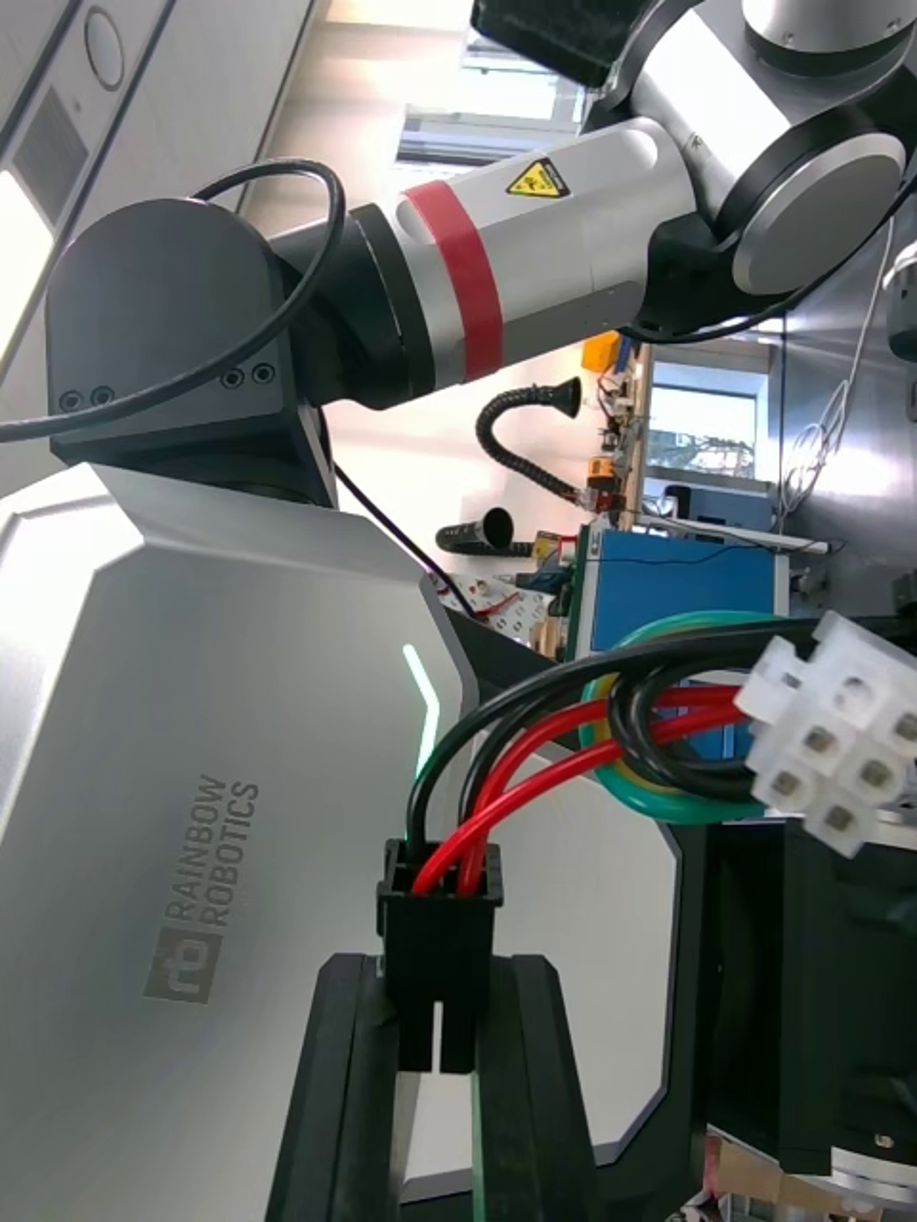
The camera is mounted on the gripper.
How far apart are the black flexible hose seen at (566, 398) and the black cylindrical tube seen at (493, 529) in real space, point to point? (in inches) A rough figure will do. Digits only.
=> 24
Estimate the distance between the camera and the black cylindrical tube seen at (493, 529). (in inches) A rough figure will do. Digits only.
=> 125
